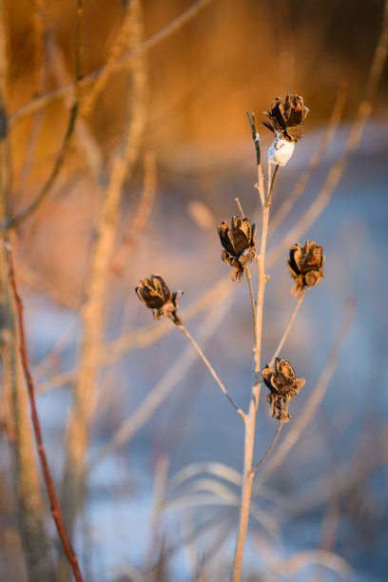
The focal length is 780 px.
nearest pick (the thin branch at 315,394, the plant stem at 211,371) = the plant stem
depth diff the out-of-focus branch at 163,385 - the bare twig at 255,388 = 17.9 centimetres
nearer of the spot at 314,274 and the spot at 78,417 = the spot at 314,274
